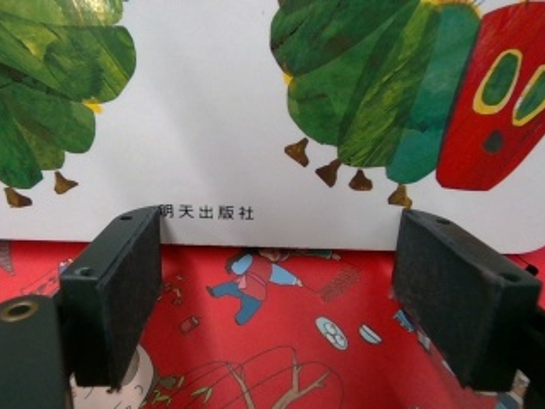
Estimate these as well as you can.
- Please give distance of the red book at (264, 339) from the cover at (205, 128).
- 5.6 cm.
- How far is the cover at (205, 128) from me, looking through this camera?
- 8.6 cm.
- I need the actual distance from the spot at (77, 288) to the spot at (266, 43), not the on-screen one.
- 6.3 cm.
- I want to know how far the spot at (448, 94) is from the spot at (285, 80).
- 3.8 cm.
